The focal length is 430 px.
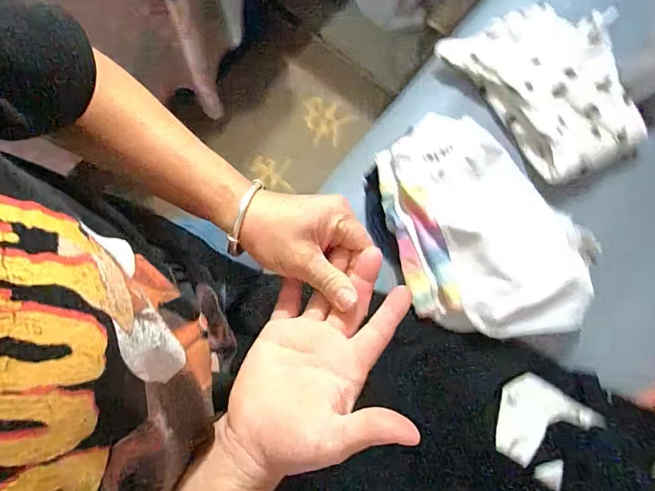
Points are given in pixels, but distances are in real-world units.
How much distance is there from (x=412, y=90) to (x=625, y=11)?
0.419 m

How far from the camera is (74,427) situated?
0.156m

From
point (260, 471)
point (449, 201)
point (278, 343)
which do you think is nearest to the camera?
point (260, 471)

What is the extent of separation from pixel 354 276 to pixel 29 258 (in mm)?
206

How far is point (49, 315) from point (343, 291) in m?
0.188

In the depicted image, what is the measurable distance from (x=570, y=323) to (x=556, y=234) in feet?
0.419

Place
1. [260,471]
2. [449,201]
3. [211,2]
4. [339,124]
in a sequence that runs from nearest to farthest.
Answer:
[260,471] → [449,201] → [211,2] → [339,124]

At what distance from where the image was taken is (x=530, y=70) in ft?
2.431

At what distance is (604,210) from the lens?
0.884 m

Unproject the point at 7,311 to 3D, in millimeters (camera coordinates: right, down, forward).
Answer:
(-106, 22, 134)

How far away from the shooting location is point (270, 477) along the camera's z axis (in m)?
0.279

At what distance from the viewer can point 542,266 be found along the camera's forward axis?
657 millimetres

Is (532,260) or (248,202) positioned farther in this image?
(532,260)

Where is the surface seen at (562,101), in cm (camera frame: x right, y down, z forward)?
(37.8, -23.5, 71.8)

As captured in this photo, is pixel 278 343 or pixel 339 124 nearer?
pixel 278 343

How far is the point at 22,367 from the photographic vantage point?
0.138 meters

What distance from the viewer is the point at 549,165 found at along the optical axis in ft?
2.299

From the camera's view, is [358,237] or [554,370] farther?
[554,370]

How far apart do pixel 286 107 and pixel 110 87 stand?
1068mm

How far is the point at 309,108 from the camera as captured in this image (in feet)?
4.290

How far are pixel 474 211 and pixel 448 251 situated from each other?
0.227ft

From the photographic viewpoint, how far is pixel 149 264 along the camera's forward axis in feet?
0.874

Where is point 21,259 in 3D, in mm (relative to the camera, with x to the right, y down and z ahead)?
(-108, 5, 142)
